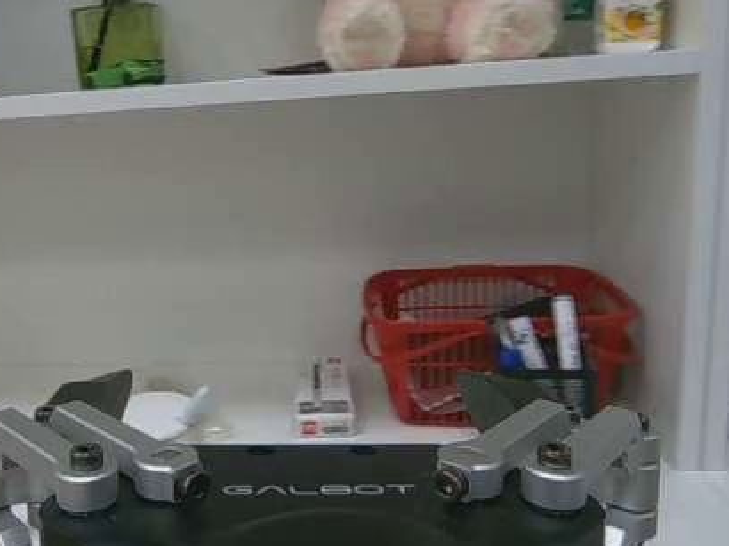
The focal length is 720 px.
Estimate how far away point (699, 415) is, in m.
0.603
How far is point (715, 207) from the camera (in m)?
0.570
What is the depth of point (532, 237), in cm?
83.0
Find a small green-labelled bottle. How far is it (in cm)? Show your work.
Position in the image: (134, 40)
Opposite edges: (75, 36), (158, 28)
Apparent span = √((158 - 75)² + (36 - 28)²) = 83 px
Actual span ≈ 9.5 cm
Distance = focal length × actual span / apparent span = 720 × 9.5 / 83 = 82.4 cm
